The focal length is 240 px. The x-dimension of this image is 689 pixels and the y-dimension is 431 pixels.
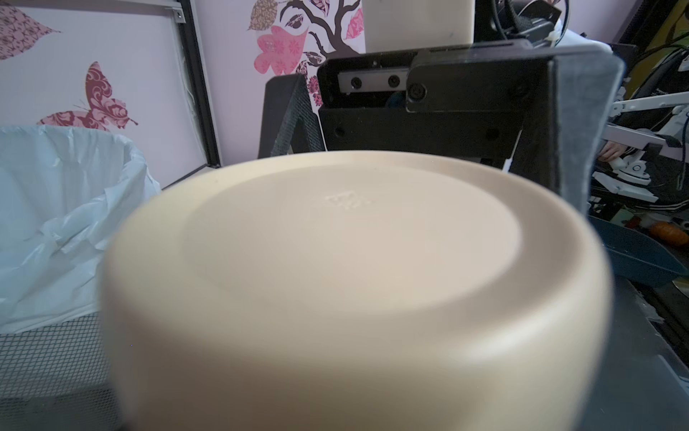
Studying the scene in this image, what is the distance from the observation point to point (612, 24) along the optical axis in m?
0.48

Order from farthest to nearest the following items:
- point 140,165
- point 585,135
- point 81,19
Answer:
1. point 81,19
2. point 140,165
3. point 585,135

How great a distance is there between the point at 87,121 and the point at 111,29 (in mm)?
201

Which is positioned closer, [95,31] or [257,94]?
[95,31]

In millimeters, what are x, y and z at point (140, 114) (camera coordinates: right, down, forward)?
(-553, -234, 639)

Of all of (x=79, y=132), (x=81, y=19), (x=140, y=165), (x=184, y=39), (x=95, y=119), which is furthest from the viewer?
(x=184, y=39)

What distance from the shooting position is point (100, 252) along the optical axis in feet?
0.59

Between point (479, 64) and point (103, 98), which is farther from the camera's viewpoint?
point (103, 98)

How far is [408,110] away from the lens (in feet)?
0.34

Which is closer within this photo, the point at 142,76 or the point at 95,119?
the point at 95,119

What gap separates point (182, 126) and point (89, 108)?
0.795 ft

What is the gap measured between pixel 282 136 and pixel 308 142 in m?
0.02

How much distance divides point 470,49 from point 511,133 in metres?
0.04

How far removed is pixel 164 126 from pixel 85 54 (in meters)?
0.22

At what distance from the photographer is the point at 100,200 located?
185 millimetres

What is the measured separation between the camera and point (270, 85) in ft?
0.34

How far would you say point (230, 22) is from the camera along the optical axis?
0.65 meters

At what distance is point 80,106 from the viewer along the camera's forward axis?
20.31 inches

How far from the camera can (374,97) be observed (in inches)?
4.74

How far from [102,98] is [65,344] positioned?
59.0 centimetres

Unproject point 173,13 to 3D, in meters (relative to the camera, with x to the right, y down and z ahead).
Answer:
(-0.477, -0.496, 0.653)

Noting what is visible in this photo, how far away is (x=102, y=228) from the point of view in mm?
181

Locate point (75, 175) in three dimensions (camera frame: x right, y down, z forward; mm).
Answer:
(-329, -36, 289)
